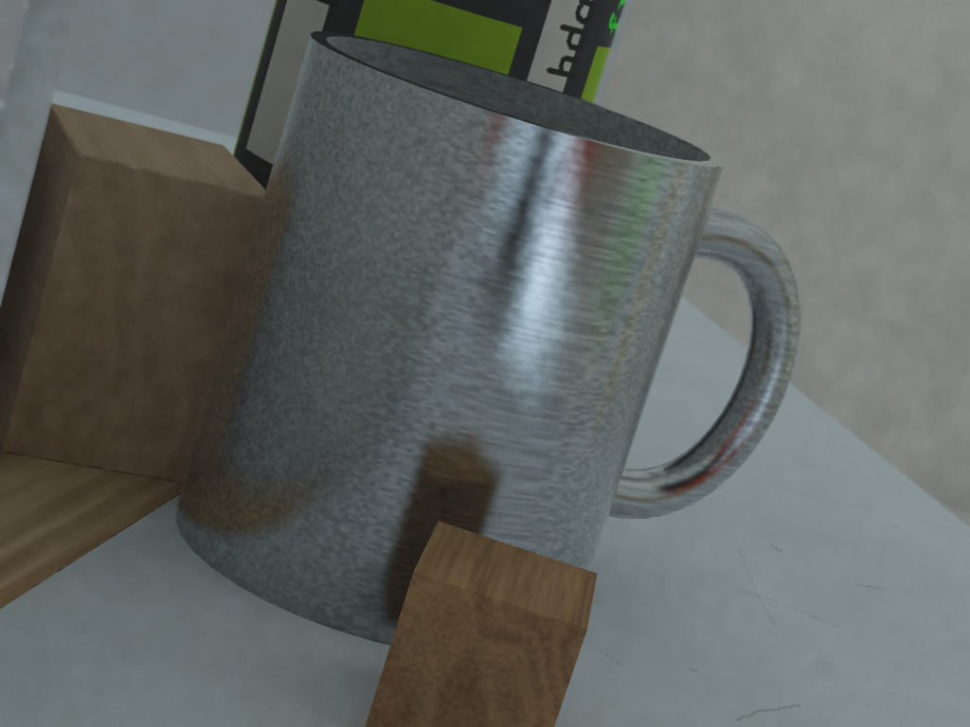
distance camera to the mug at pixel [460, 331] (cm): 32.0
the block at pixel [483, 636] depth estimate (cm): 29.1
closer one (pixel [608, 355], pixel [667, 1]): pixel [608, 355]
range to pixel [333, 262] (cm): 32.5
